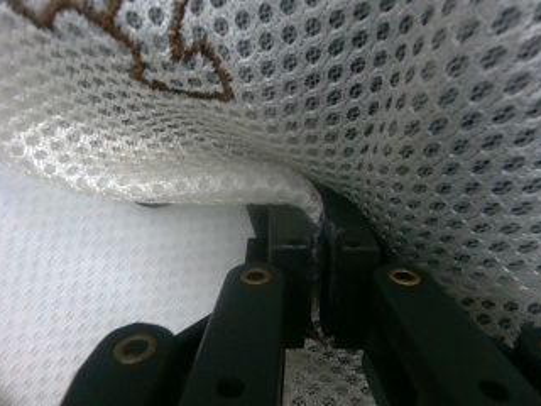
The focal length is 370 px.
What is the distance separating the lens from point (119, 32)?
98mm

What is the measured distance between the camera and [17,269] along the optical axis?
14.1 centimetres

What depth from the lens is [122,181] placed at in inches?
4.30

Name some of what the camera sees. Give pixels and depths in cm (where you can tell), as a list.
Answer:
- mesh (437, 119)
- brown stitching (178, 51): 9.8 cm

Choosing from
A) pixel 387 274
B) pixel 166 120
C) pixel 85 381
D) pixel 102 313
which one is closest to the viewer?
pixel 85 381

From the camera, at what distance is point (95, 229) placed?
0.134 metres

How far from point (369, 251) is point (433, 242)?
1.6cm

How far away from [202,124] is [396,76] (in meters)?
0.051

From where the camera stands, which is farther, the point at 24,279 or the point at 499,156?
the point at 24,279

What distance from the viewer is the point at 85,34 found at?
9.9 cm

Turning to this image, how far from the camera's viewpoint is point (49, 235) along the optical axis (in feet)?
0.434

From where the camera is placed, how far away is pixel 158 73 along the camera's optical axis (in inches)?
4.05

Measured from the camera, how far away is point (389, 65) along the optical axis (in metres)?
0.070

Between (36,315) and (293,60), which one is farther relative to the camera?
(36,315)

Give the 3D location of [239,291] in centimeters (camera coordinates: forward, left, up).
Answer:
(6.9, 0.6, -1.7)

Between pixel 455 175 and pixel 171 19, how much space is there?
81 millimetres

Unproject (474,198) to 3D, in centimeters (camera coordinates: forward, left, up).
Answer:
(7.9, -4.4, 0.1)

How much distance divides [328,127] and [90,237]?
9.4 centimetres
